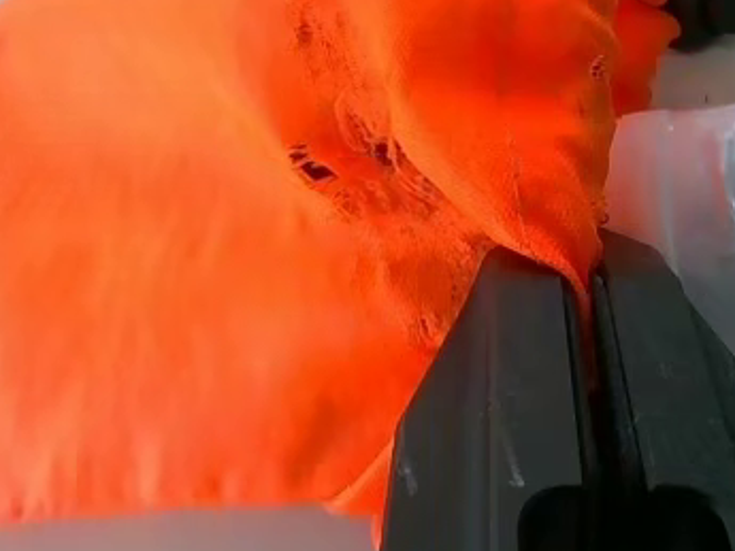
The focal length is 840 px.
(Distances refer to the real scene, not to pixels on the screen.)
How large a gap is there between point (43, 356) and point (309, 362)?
68 mm

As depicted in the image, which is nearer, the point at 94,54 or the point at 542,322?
the point at 542,322

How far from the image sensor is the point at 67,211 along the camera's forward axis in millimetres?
175

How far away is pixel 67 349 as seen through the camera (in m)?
0.166

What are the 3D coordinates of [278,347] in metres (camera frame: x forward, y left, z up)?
(0.130, 0.013, -0.011)

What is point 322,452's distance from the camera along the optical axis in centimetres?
12.4

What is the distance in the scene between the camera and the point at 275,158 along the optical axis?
0.126 metres

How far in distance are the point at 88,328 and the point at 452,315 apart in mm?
86

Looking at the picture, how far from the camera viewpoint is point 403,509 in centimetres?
6.3

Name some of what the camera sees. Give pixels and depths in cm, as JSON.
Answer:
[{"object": "white tube", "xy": [710, 215], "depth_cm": 10.8}]

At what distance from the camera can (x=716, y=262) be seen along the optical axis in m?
0.107

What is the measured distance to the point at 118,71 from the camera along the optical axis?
6.64 inches

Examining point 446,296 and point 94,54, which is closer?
point 446,296

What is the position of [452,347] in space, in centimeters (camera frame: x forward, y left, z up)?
(7.5, -0.8, -0.6)

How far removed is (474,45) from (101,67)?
0.099 metres

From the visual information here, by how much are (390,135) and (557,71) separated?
0.87 inches

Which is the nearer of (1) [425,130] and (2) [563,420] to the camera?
(2) [563,420]

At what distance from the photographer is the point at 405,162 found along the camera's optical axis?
0.352 feet
